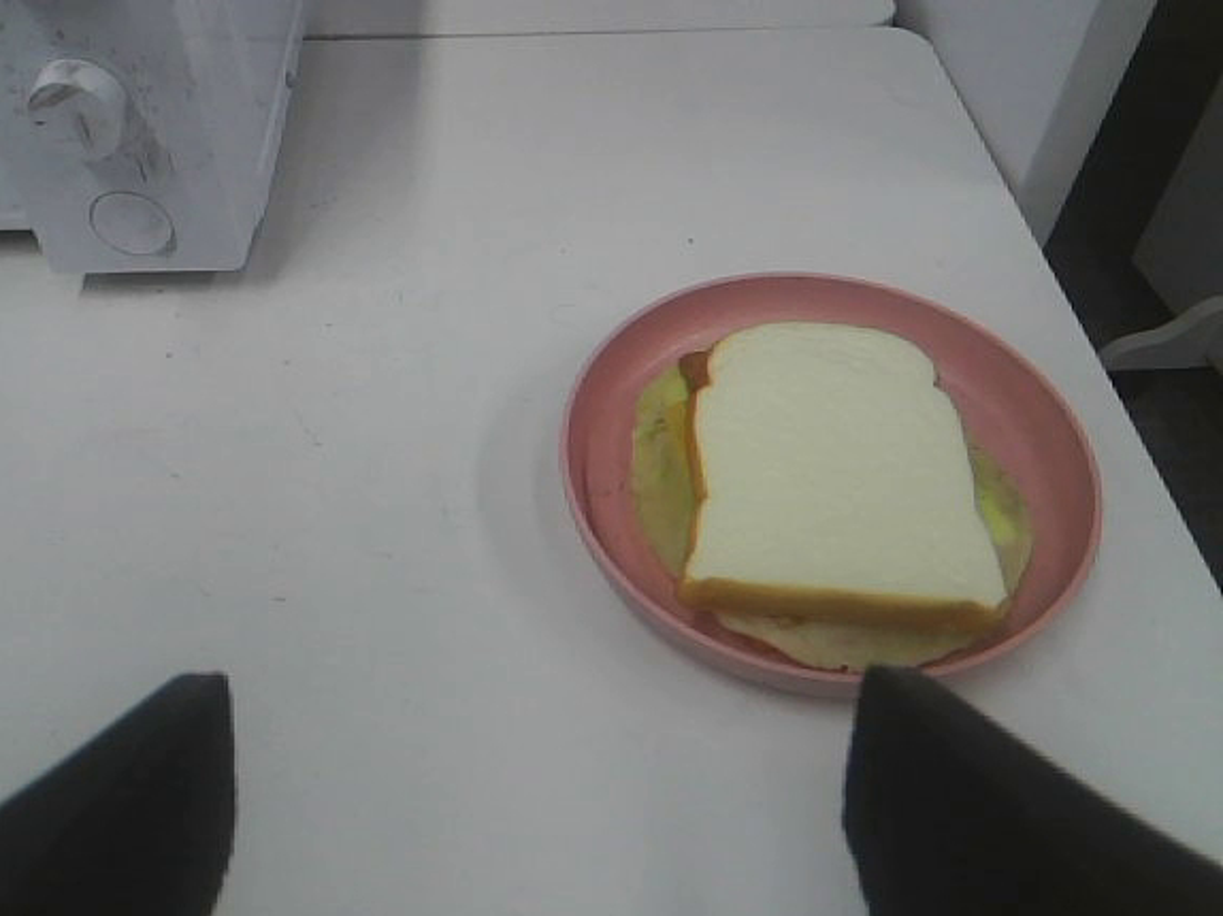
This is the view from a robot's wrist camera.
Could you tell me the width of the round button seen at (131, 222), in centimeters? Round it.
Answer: Somewhere near 4 cm.
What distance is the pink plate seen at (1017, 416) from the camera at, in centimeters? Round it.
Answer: It's roughly 45 cm from the lens.
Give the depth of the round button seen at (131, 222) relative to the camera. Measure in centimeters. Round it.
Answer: Approximately 49 cm.
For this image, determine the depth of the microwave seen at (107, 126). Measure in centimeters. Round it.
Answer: Roughly 44 cm.
